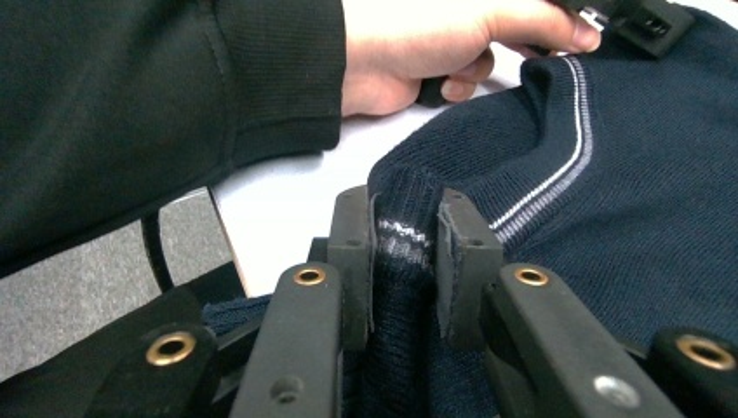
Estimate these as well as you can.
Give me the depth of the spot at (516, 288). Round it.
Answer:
3 inches.
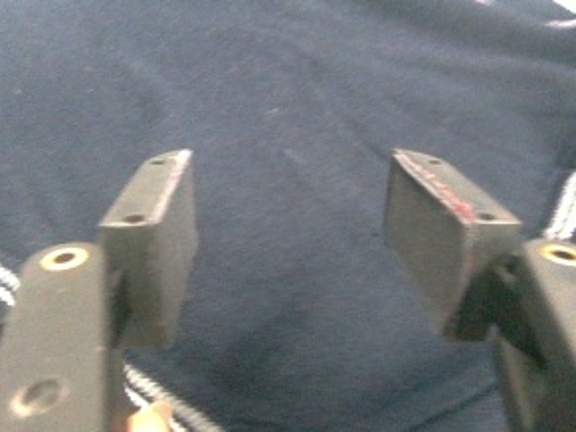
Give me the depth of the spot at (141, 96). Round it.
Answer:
8 inches.
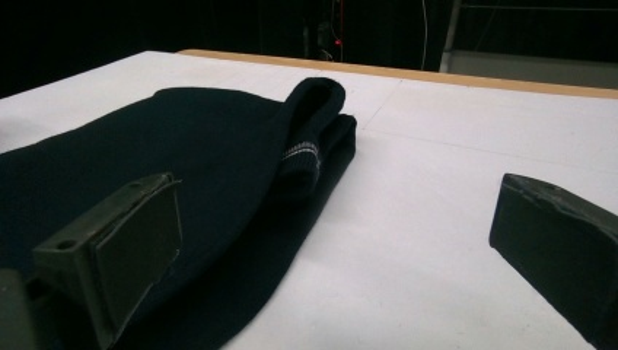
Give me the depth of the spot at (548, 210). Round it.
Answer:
3 inches.
